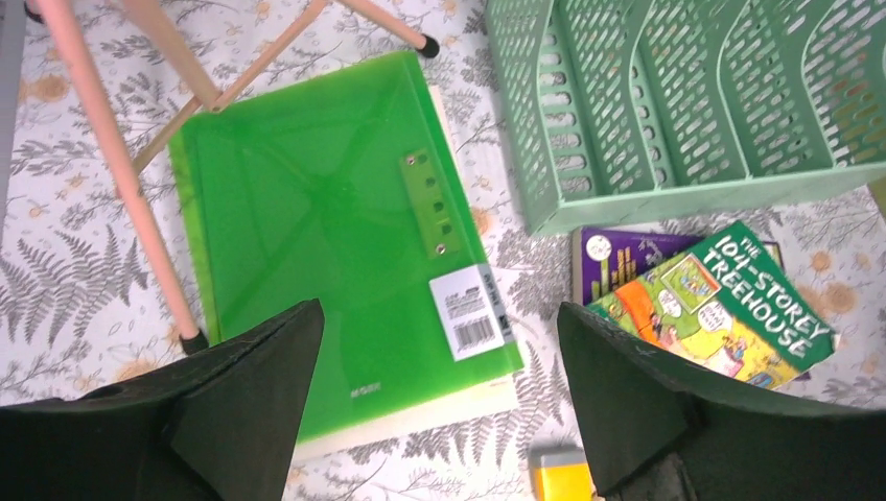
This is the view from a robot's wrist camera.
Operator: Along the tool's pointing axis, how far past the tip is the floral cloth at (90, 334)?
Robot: 4.3 in
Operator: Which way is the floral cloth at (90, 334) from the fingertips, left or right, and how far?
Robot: Left 11.8 in
